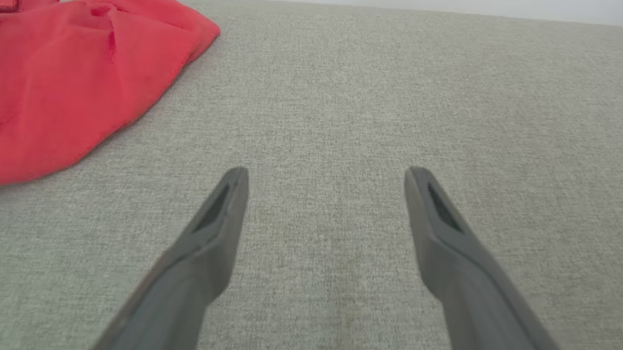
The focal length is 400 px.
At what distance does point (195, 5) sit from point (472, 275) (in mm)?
340

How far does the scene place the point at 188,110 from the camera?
22.6cm

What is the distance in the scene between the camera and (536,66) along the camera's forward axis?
0.936ft

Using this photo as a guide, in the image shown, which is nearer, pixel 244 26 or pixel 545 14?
pixel 244 26

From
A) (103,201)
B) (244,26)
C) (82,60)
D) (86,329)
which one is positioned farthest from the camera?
(244,26)

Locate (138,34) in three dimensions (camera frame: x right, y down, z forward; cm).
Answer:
(-10.4, -8.5, 23.3)

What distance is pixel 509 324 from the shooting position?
0.06m

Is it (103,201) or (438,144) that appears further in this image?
(438,144)

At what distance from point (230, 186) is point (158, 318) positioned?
0.04 meters

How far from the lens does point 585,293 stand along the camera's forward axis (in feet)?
0.56

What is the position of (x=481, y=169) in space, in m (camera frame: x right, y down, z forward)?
(0.089, -0.003, 0.207)

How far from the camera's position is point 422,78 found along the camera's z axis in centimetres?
26.0

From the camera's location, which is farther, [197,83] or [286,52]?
[286,52]

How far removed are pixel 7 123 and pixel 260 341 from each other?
0.507 ft

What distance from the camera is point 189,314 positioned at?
0.08m

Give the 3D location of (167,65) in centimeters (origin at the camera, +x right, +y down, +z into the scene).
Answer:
(-8.6, -6.6, 23.3)

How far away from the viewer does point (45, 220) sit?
0.579 feet

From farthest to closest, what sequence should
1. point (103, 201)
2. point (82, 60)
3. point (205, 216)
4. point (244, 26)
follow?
point (244, 26) → point (82, 60) → point (103, 201) → point (205, 216)

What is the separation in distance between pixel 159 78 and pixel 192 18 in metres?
0.07

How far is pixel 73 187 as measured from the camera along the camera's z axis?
0.19 m

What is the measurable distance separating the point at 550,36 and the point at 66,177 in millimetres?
381

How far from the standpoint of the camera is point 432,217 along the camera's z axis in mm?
85

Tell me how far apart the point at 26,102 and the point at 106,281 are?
3.98 inches
